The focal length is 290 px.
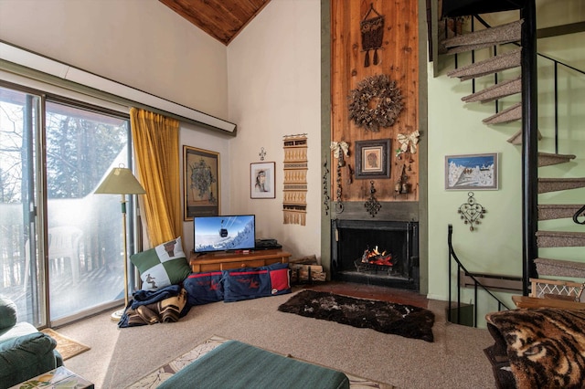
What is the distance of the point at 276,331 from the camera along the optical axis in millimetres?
2594

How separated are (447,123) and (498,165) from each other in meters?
0.73

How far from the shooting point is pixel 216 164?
4.64 metres

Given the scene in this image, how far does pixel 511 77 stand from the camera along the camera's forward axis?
3129 millimetres

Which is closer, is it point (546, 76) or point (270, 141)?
point (546, 76)

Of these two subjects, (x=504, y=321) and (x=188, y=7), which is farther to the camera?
(x=188, y=7)

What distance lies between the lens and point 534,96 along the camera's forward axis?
2.33 metres

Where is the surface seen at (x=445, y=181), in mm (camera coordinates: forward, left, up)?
(3418, -1834, 159)

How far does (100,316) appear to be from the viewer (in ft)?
9.84

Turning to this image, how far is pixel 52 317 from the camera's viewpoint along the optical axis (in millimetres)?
2707

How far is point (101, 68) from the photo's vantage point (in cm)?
301

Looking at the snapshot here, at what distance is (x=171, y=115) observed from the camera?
365 cm

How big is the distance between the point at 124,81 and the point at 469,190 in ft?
13.6

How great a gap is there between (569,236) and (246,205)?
391 centimetres

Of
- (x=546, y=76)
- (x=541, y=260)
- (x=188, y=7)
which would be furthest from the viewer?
(x=188, y=7)

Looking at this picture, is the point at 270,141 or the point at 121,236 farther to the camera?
the point at 270,141

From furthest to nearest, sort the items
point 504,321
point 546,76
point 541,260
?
point 546,76, point 541,260, point 504,321

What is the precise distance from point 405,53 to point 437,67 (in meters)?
0.51

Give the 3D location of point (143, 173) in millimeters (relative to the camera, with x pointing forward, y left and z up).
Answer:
(3334, 1736, 251)

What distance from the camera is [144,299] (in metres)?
2.95

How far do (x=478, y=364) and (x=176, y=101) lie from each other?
4280 millimetres

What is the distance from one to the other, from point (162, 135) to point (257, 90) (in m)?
1.79

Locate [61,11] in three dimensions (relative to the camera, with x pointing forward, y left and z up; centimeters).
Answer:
(268, 216, 172)
